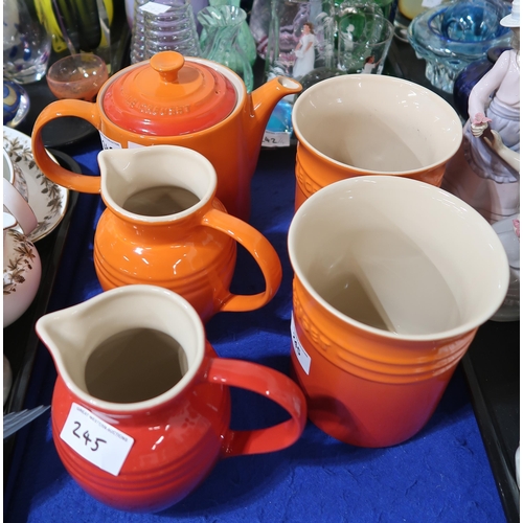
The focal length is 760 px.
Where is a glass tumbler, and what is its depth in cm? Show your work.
Position in the image: (363, 40)
Edge pixels: (361, 6), (364, 73)
Size in the image = sqrt((364 - 361)**2 + (73 - 6)**2) = 67 px
Actual size ~ 7.2 cm
Depth = focal length * actual size / size in the image = 760 * 7.2 / 67 = 81.7 cm
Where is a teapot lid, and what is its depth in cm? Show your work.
Position in the image: (168, 96)
Edge pixels: (103, 100), (235, 93)
Size in the image = sqrt((235 - 103)**2 + (100 - 93)**2) = 132 px
Actual size ~ 10.4 cm
Depth = focal length * actual size / size in the image = 760 * 10.4 / 132 = 59.9 cm
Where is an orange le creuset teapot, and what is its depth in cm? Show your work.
Position in the image: (177, 118)
Edge pixels: (37, 118), (298, 91)
Size in the image = sqrt((298 - 37)**2 + (118 - 91)**2) = 262 px
Actual size ~ 20.9 cm
Depth = focal length * actual size / size in the image = 760 * 20.9 / 262 = 60.6 cm
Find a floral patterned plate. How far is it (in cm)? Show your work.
Position in the image: (37, 184)
Edge pixels: (5, 126), (54, 227)
Size in the image = sqrt((54 - 5)**2 + (227 - 126)**2) = 112 px
Actual size ~ 10.4 cm
Depth = focal length * actual size / size in the image = 760 * 10.4 / 112 = 70.6 cm
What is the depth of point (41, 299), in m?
0.62
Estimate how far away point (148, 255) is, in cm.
55.1
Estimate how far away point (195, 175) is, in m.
0.57
